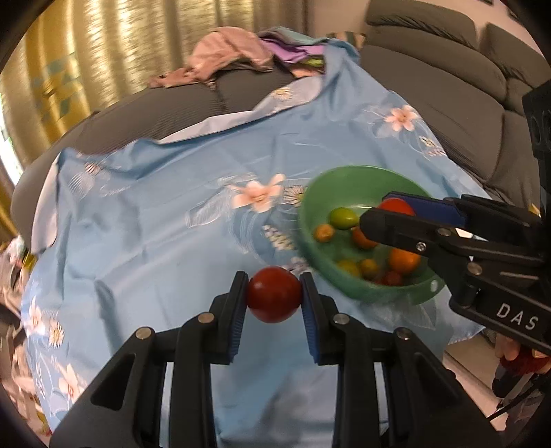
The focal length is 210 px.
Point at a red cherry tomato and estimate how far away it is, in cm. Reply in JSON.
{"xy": [274, 293], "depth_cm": 10.1}
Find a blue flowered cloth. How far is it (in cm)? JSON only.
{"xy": [148, 229], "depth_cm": 31.3}
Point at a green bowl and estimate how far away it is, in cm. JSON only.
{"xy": [356, 187], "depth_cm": 31.2}
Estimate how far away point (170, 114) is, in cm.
45.4
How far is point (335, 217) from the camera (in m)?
0.302
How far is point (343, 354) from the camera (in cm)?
6.0
